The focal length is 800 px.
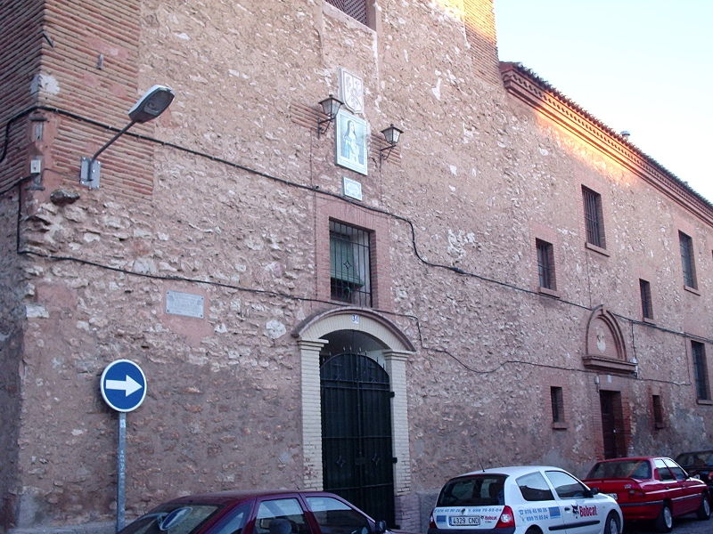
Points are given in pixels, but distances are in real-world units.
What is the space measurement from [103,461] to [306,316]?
3.69 metres

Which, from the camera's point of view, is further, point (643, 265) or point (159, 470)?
point (643, 265)

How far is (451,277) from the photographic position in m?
14.5

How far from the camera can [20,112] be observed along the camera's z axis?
29.8 ft

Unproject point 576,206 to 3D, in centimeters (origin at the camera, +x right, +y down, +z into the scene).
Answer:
(523, -145, 1911)

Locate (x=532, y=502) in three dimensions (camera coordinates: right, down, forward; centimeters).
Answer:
(214, 287, 977)

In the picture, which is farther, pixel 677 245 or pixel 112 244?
pixel 677 245

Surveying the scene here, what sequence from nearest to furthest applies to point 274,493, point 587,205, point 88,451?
point 274,493, point 88,451, point 587,205

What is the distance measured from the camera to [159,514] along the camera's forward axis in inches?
262

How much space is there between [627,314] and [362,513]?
1518cm

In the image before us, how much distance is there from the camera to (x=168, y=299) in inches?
386

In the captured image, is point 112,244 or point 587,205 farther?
point 587,205

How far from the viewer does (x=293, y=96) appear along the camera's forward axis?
12047 mm

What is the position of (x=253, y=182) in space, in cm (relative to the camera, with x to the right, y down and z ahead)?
(-143, -119, 1118)

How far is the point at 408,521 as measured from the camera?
12422mm

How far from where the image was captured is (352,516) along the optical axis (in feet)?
23.2

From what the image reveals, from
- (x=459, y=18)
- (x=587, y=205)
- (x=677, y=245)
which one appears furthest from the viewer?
(x=677, y=245)

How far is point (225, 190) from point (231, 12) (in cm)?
265

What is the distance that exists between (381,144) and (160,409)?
6.15 metres

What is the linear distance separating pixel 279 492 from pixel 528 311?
34.9 ft

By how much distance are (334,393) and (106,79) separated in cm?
541

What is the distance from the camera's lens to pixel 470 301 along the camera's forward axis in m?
14.8

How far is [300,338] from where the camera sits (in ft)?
36.9
